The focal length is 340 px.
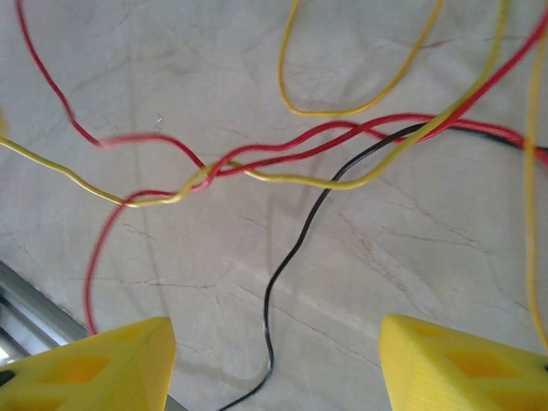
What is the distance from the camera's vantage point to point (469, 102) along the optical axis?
135mm

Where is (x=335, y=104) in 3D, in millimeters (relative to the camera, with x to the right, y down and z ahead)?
(31, -49, 161)

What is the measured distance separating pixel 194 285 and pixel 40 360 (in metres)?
0.138

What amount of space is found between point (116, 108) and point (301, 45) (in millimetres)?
136

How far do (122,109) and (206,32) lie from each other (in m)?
0.080

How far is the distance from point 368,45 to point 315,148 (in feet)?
0.170

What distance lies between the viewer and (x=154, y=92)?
0.213m

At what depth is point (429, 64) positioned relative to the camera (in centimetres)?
14.2

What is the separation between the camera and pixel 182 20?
0.657 feet

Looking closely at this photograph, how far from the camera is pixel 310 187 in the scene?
0.552 ft

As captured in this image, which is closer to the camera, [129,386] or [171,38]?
[129,386]

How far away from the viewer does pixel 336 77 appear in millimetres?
160

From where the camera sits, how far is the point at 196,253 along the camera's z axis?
203 mm

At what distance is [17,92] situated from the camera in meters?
0.284

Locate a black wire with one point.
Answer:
(294, 249)

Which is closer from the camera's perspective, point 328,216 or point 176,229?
point 328,216

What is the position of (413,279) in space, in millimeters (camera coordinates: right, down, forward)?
(63, 32, 148)

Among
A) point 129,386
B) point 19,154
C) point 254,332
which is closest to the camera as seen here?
point 129,386
